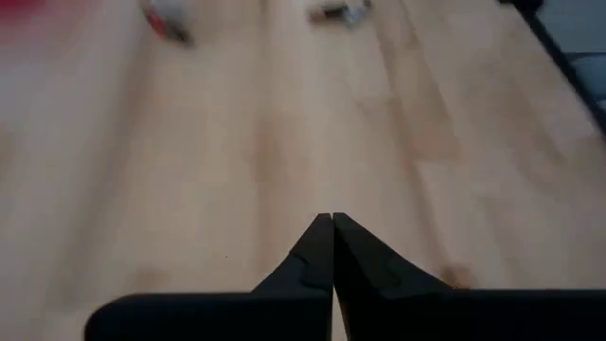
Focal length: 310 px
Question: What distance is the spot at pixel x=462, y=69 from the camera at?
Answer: 33.7cm

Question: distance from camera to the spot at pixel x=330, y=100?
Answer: 30.5cm

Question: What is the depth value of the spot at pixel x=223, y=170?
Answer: 26.0cm

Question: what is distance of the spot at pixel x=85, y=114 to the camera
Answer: 28.5cm

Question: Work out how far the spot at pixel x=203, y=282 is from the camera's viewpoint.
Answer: 21.4cm

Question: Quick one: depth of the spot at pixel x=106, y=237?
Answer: 22.7cm

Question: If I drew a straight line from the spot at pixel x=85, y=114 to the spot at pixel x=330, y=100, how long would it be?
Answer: 23.3cm

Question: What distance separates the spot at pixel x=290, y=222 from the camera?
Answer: 23.9cm

